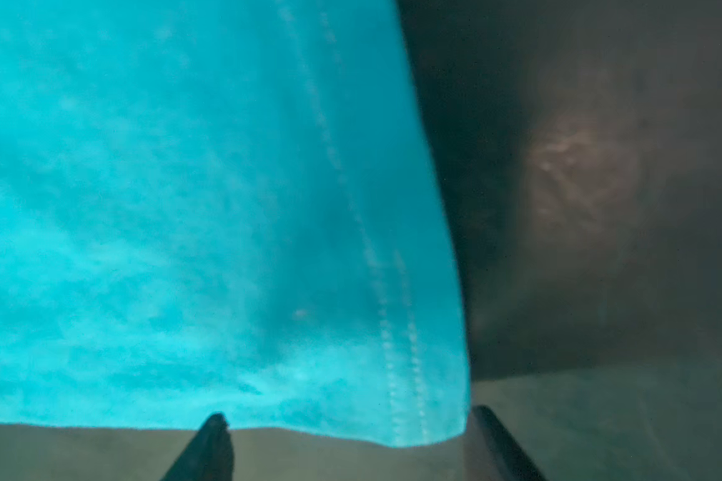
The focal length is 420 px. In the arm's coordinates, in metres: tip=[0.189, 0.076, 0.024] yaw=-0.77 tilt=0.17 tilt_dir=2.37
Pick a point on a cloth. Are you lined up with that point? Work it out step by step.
Cloth: pixel (89, 203)
Spot straight below the gripper: (342, 387)
Offset right in the image ~ -0.056 m
Offset up in the image ~ 0.046 m
Image right, in the arm's axes = (cos(yaw), sin(yaw)) = (cos(-0.77), sin(-0.77)) = (0.718, -0.696)
Image up, in the arm's axes = (-sin(yaw), cos(yaw)) = (0.696, 0.718)
Move = offset right * image right + offset up * image up = -0.056 * (0.718, -0.696) + 0.046 * (0.696, 0.718) = (-0.008, 0.072) m
Goal = tip + move = (0.189, 0.076) + (-0.008, 0.072) = (0.181, 0.148) m
Length of the move = sqrt((-0.008)**2 + 0.072**2) = 0.072 m
Lined up (within 0.02 m)? 0.072 >= 0.02, so no
